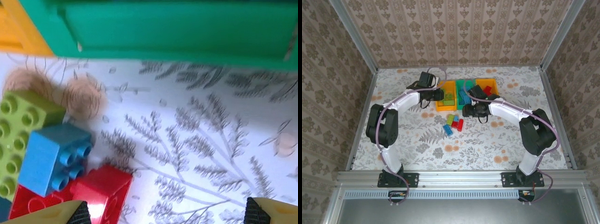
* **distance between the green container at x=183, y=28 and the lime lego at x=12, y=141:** 0.122m
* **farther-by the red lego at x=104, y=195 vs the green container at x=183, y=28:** 0.032m
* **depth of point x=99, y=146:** 0.168m
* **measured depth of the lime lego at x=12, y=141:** 0.162m
